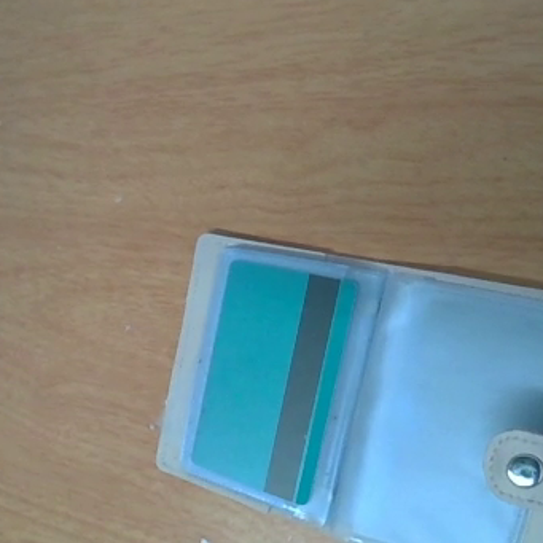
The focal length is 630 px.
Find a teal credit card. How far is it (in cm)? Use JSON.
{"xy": [284, 319], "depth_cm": 23.8}
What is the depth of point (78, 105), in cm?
30.6
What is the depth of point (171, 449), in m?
0.271
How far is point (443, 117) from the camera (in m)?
0.216
